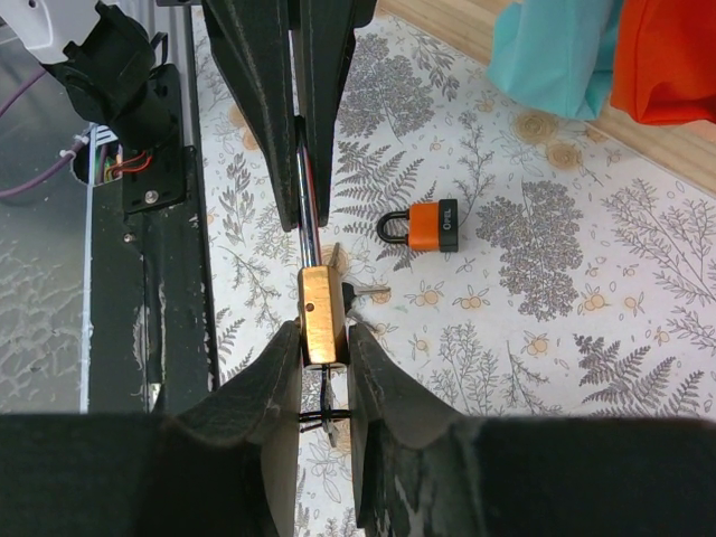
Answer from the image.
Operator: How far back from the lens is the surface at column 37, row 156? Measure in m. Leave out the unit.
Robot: 0.559
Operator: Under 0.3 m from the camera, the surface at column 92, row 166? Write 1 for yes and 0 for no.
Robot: 0
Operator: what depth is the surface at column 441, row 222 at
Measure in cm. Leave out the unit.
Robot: 42.3
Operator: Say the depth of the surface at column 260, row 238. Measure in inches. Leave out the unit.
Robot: 18.5
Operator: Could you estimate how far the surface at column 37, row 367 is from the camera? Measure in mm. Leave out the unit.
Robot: 447
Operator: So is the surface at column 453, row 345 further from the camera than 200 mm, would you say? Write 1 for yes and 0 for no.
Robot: 1
